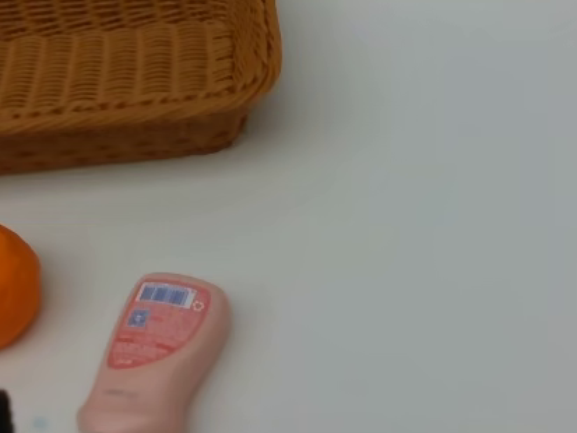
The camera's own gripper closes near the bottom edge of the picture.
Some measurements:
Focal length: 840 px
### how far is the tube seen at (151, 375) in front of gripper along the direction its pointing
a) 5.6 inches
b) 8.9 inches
b

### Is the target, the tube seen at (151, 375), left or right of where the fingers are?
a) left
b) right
a

